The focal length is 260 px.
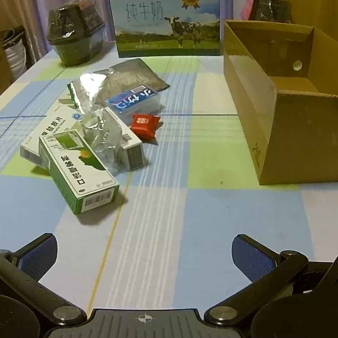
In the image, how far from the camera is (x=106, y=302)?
0.224 m

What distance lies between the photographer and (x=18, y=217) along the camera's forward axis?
0.301 meters

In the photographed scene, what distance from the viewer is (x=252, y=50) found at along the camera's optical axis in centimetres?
51.6

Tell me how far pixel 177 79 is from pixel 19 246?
1.464 ft

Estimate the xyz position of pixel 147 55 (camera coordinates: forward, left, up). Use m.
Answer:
(0.669, 0.052, 0.303)

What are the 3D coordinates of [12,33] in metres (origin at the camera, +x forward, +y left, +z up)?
(1.336, 0.980, 0.884)

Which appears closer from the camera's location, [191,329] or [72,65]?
[191,329]

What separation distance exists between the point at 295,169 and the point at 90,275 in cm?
26.5

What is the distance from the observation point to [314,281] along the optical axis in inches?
3.11

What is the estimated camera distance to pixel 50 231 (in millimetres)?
287

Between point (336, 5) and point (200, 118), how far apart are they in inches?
27.54

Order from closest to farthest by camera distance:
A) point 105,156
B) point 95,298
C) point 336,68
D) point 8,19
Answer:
point 95,298 → point 105,156 → point 336,68 → point 8,19

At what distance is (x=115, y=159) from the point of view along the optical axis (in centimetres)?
34.6

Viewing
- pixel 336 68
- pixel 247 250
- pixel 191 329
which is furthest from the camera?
pixel 336 68

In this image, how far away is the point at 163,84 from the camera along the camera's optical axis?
52.5 cm

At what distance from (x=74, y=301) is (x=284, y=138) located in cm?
27.7

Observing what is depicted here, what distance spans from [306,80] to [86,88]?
484 millimetres

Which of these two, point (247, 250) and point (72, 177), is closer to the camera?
point (247, 250)

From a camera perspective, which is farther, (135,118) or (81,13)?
(81,13)

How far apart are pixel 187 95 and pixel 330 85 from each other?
299 millimetres

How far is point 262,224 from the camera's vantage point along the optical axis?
0.929 feet

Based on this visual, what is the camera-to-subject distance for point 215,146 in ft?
1.274

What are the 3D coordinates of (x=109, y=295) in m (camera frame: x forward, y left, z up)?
(0.230, 0.054, -0.120)
